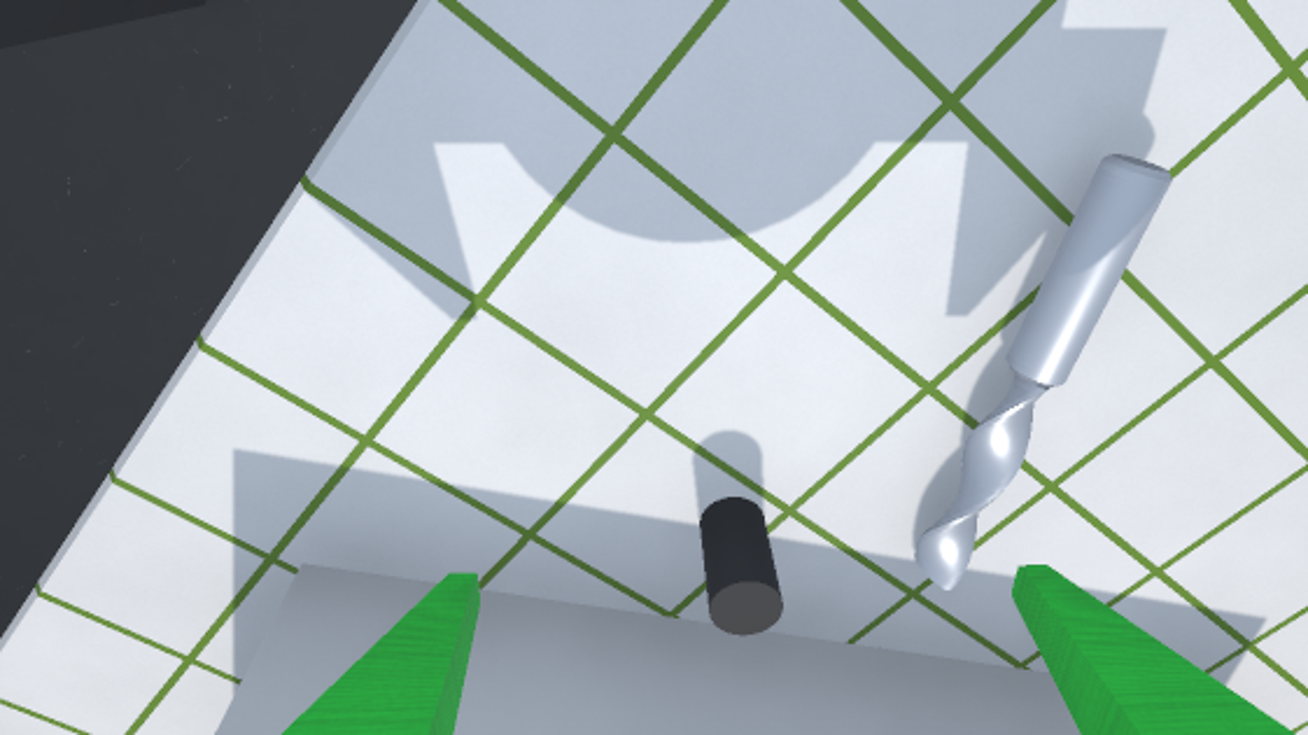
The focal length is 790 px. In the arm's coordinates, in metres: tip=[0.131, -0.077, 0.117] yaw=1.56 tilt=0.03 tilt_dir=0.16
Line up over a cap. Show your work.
Cap: at (740, 568)
Going straight down, the gripper lands at: (723, 432)
Error right in the image ≈ 0.002 m
Error up in the image ≈ -0.019 m
Image right, in the arm's axes = (cos(yaw), sin(yaw)) = (cos(1.56), sin(1.56)) = (0.011, 1.000)
Image up, in the arm's axes = (-sin(yaw), cos(yaw)) = (-1.000, 0.011)
Move = error right × image right + error up × image up = 0.002 × (0.011, 1.000) + (-0.019) × (-1.000, 0.011) = (0.019, 0.002) m
New position = tip + move = (0.131, -0.077) + (0.019, 0.002) = (0.150, -0.075) m
Length of the move = √(0.019² + 0.002²) = 0.019 m
Lined up before the move (within 0.02 m)? 0.019 < 0.02, so yes
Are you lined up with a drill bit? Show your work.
Drill bit: at (1048, 348)
Going straight down, the gripper lands at: (723, 432)
Error right in the image ≈ 0.066 m
Error up in the image ≈ 0.030 m
Image right, in the arm's axes = (cos(yaw), sin(yaw)) = (cos(1.56), sin(1.56)) = (0.011, 1.000)
Image up, in the arm's axes = (-sin(yaw), cos(yaw)) = (-1.000, 0.011)
Move = error right × image right + error up × image up = 0.066 × (0.011, 1.000) + 0.030 × (-1.000, 0.011) = (-0.029, 0.066) m
New position = tip + move = (0.131, -0.077) + (-0.029, 0.066) = (0.102, -0.011) m
Length of the move = √((-0.029)² + 0.066²) = 0.072 m
Lined up (within 0.02 m)? 0.072 ≥ 0.02, so no
